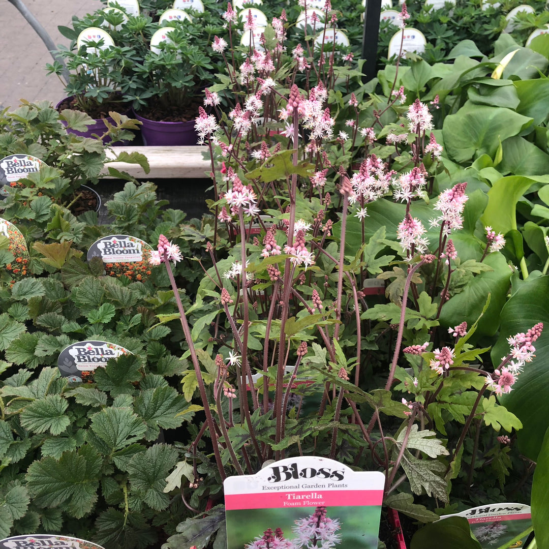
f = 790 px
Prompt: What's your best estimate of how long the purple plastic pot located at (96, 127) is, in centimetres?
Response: Roughly 13.6 cm

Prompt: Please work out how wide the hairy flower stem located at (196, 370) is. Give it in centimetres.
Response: Roughly 0.4 cm

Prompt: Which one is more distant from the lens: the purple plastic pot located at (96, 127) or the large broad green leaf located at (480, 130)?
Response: The purple plastic pot

